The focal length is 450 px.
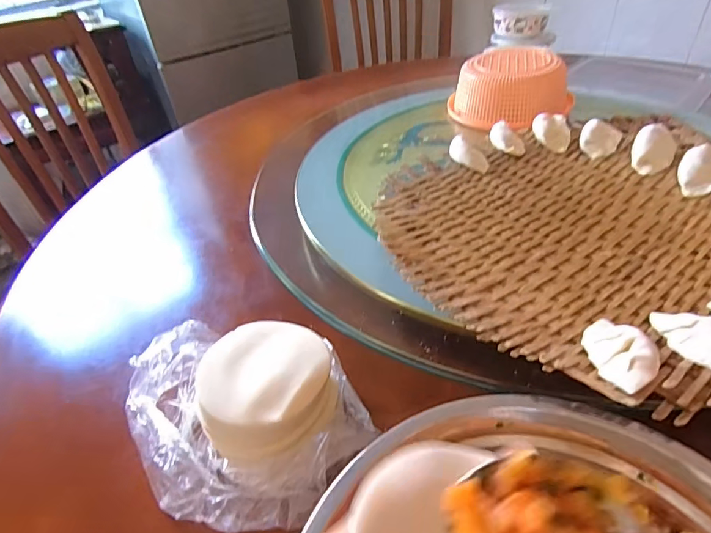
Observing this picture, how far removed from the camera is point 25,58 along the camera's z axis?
3.481ft

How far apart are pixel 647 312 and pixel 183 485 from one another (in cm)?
34.5

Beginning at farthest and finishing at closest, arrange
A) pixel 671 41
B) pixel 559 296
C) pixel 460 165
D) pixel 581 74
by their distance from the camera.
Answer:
1. pixel 671 41
2. pixel 581 74
3. pixel 460 165
4. pixel 559 296

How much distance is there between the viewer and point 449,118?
0.668 m

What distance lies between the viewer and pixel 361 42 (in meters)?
1.488

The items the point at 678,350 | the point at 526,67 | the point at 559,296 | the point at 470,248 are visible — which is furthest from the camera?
the point at 526,67

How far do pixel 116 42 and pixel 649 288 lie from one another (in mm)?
1925

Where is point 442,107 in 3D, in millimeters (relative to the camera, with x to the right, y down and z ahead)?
(131, -238, 680)

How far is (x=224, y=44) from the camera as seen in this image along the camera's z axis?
1.869m

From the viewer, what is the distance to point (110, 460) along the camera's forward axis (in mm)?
332

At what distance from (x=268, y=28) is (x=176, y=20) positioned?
13.98 inches

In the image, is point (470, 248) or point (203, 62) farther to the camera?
point (203, 62)

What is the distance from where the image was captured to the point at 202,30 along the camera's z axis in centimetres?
180.1

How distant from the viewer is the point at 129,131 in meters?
1.252

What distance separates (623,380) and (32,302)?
1.903 feet

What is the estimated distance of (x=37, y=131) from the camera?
1126mm

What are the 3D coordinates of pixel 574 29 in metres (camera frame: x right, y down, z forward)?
(0.628, -0.678, 1.290)

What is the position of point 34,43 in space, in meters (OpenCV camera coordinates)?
(-0.741, -0.517, 1.060)

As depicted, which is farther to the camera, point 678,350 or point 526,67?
point 526,67

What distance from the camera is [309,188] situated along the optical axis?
1.760ft

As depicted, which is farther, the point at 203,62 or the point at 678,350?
the point at 203,62

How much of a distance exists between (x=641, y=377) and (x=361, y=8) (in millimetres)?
1473

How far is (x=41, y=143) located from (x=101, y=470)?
1115 millimetres
